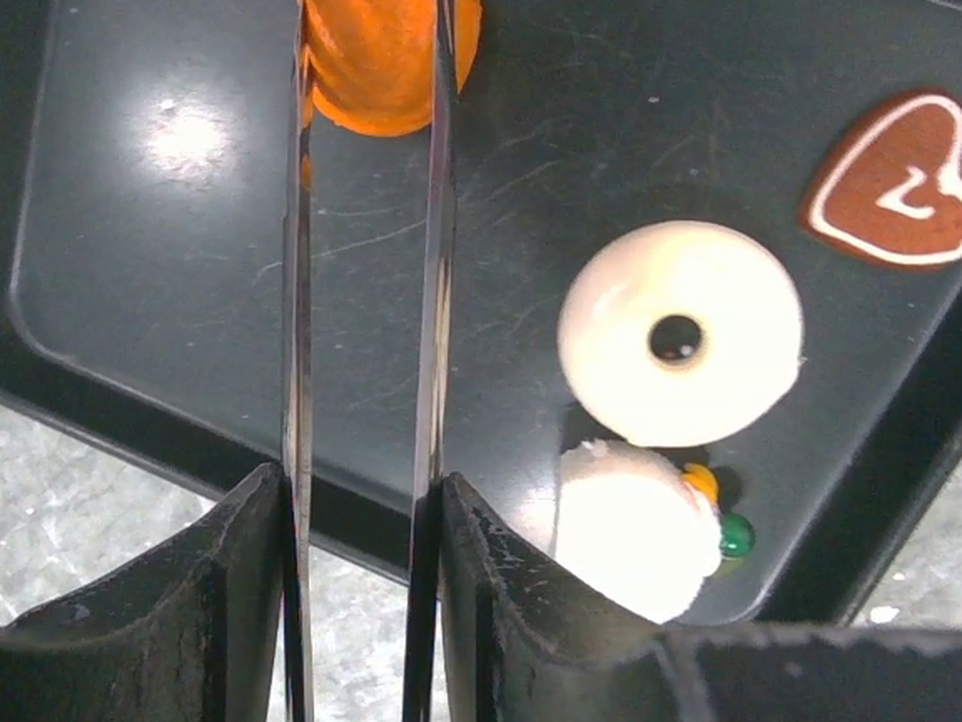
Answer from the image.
Input: If x increases rightward in the image, is the image x of the orange pastry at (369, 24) minus the image x of the white doughnut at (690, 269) negative or positive?
Output: negative
Input: Reading the image from right to left, which do you come to first, the orange pastry or the brown heart cookie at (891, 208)?
Output: the brown heart cookie
Input: After mirroring the image top-to-bottom, on which side of the gripper, right or left, would the brown heart cookie sit?
Output: right
Input: To drag a selection box from the center of the orange pastry to the center of the brown heart cookie in top-origin pixel coordinates, would the y displacement be positive or negative?
Output: positive
Input: The white doughnut sits toward which compass direction, east or west, if this photo was taken with the camera level and looking north?
Output: east
